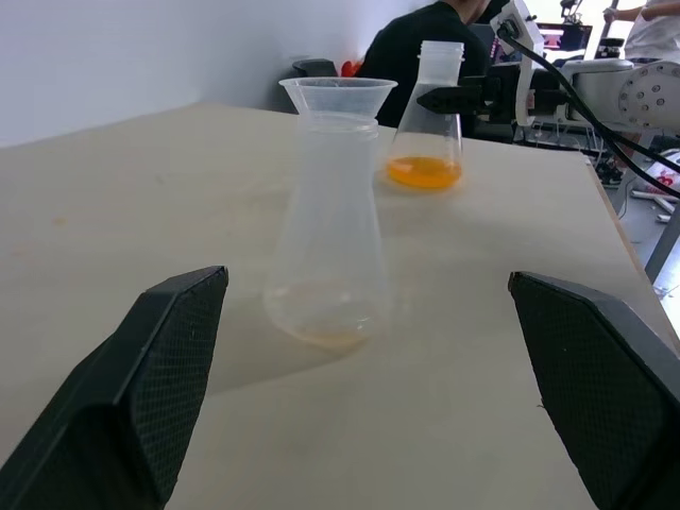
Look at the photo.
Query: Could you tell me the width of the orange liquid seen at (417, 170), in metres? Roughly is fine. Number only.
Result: 0.03
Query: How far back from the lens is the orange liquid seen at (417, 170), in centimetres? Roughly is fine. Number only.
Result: 46
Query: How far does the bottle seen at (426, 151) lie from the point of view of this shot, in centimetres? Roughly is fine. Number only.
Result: 45
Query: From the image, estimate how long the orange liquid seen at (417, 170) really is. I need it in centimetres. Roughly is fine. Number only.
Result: 8
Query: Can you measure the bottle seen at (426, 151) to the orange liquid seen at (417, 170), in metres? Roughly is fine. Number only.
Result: 0.02
